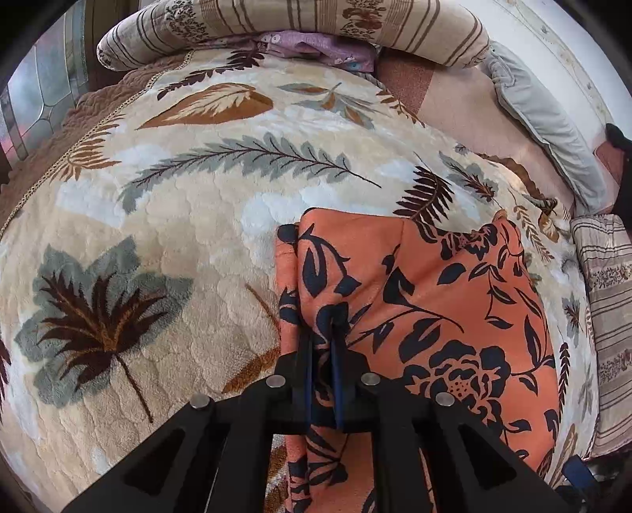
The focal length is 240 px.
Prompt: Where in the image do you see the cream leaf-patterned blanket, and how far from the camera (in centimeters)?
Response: (178, 221), 15.4 cm

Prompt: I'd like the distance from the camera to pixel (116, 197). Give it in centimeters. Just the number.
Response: 14.8

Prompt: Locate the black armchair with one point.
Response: not in the image

